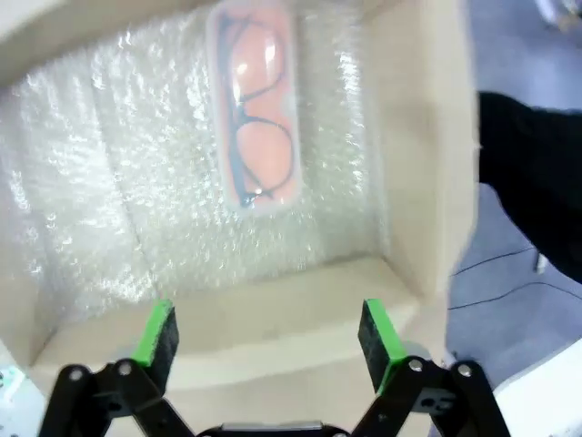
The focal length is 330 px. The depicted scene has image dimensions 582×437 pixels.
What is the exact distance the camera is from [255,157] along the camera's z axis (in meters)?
0.240

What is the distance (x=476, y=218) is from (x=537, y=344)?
1.365 m

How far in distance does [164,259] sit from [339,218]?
0.162 meters

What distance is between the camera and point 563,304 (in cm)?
168.5

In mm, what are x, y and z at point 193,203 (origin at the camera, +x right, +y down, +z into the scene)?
(-83, -18, 268)

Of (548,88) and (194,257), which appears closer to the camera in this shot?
(194,257)

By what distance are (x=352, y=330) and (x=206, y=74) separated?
0.722 ft

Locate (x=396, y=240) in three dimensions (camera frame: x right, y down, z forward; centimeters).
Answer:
(8.5, 1.3, 25.7)

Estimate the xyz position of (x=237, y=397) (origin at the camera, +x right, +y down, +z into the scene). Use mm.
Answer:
(-68, 218, 373)

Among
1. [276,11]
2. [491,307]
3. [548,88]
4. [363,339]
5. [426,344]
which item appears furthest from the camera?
[491,307]

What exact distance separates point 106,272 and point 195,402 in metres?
0.212

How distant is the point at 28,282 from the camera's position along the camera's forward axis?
23.9cm

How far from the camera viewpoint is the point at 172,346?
127 millimetres

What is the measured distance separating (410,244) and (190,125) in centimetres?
19.4

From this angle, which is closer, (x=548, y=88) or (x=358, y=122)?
(x=358, y=122)

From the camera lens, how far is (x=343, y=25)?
21.8 cm

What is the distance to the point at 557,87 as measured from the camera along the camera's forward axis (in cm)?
117.0

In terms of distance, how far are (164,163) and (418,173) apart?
19.6 cm

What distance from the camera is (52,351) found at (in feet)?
0.778

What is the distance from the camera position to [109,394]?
3.25 inches

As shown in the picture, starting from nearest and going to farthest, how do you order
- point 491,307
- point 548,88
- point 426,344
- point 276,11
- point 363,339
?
1. point 363,339
2. point 276,11
3. point 426,344
4. point 548,88
5. point 491,307

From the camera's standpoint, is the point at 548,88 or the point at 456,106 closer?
the point at 456,106

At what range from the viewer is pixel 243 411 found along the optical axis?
0.385 meters
